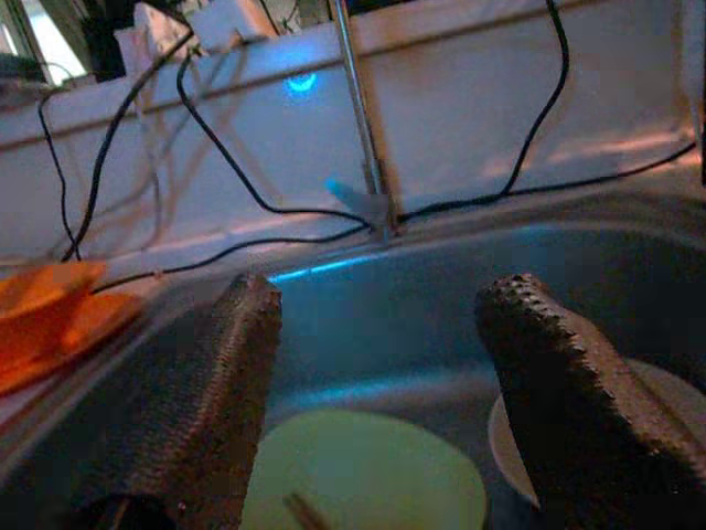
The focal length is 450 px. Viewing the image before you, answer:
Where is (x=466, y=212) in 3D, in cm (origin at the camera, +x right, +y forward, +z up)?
(12.8, 51.8, 5.2)

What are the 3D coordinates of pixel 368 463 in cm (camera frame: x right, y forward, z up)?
(1.2, 41.3, -19.3)

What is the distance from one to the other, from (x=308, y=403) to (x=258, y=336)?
17.09 inches

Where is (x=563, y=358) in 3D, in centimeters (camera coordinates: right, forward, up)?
(3.3, 7.1, -1.6)

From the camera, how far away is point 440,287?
1.541 feet

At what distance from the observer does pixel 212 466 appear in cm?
6.1

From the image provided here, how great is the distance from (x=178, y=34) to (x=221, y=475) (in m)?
0.58

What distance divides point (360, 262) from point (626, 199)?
0.28 meters

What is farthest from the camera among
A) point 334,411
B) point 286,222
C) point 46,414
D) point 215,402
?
point 286,222

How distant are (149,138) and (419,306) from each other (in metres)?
0.37

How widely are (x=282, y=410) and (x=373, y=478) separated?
135mm

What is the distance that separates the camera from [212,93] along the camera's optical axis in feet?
1.62

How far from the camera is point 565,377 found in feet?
0.23

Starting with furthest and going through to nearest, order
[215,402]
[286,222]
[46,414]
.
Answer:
1. [286,222]
2. [46,414]
3. [215,402]

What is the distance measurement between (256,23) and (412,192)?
25.3cm

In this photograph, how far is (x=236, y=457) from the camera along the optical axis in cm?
7.0

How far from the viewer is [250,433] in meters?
0.08

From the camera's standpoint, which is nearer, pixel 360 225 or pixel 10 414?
pixel 10 414

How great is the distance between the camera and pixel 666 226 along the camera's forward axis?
0.37 meters

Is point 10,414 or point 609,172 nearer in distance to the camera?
point 10,414

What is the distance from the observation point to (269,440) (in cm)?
45.4

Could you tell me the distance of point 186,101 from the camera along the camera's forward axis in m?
0.44
